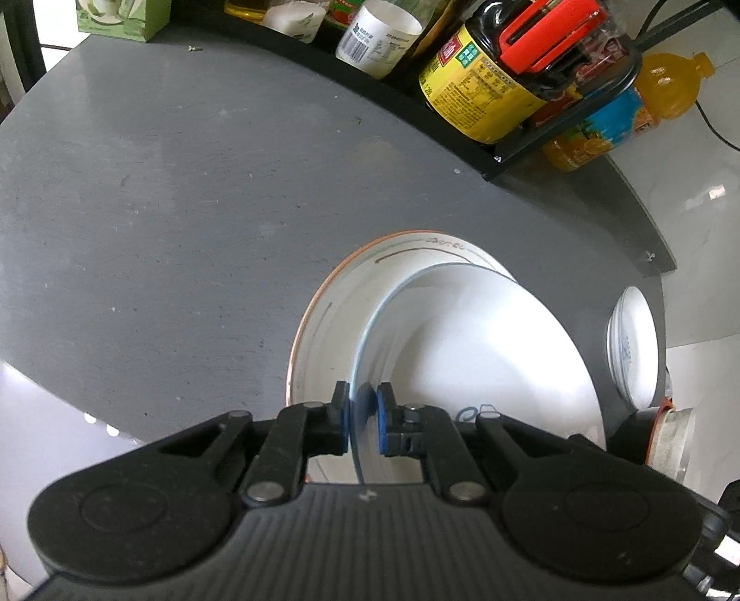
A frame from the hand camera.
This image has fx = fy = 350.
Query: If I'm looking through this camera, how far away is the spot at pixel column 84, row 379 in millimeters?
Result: It's 141 millimeters away.
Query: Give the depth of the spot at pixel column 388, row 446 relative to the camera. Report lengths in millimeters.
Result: It's about 102 millimeters away.
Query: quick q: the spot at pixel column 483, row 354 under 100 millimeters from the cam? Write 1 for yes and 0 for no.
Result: 0
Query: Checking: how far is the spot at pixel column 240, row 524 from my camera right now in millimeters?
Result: Roughly 48 millimeters from the viewpoint.
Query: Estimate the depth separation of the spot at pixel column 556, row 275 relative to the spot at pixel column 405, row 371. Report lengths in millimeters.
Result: The spot at pixel column 556, row 275 is 147 millimeters farther back.
